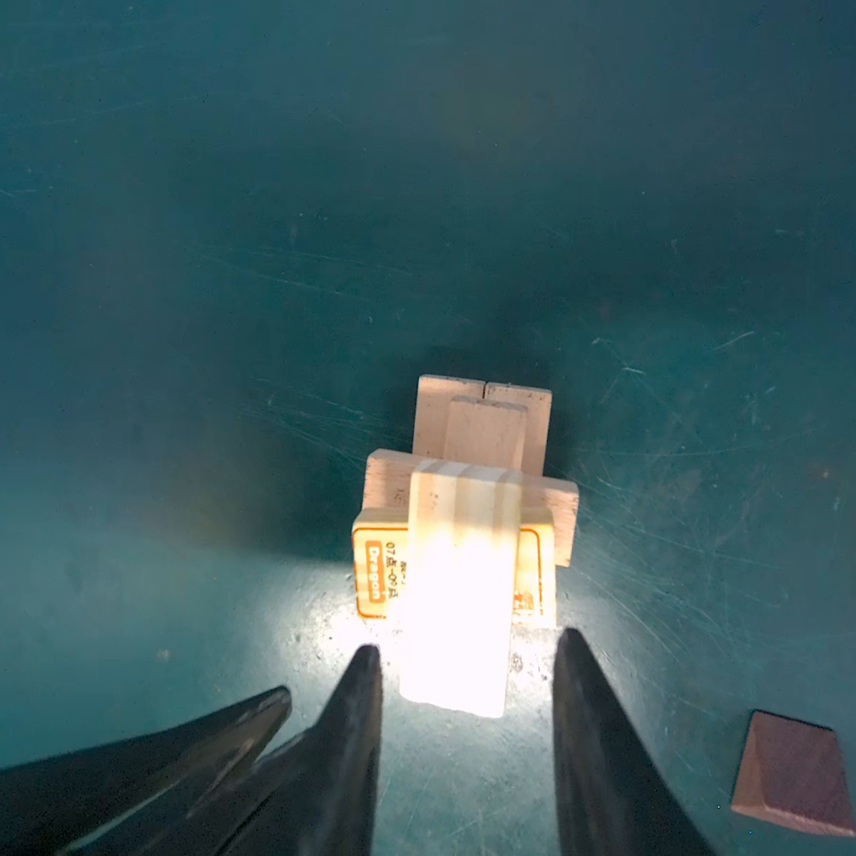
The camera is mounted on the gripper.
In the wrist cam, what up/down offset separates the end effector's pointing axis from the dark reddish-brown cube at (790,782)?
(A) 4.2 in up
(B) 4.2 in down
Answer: (B) 4.2 in down
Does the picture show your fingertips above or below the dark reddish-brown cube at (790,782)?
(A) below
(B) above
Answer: (B) above
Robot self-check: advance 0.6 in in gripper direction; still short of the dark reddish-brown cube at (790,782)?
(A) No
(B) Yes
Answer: (B) Yes
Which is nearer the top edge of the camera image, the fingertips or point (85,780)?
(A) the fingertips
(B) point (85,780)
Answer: (A) the fingertips
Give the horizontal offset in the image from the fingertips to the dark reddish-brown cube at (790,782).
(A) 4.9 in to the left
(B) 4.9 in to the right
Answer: (B) 4.9 in to the right
